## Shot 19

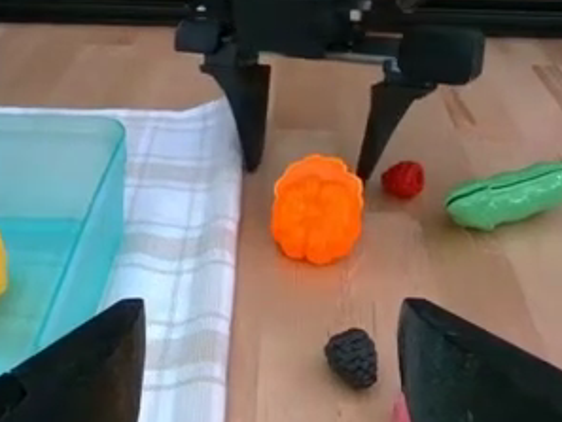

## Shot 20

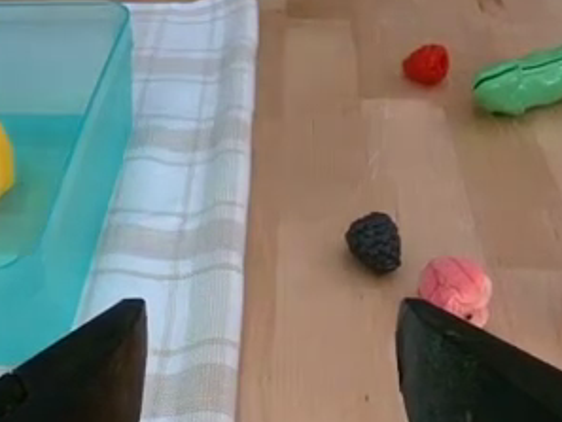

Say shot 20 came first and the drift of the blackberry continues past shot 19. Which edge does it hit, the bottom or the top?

the bottom

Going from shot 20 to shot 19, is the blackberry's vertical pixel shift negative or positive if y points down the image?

positive

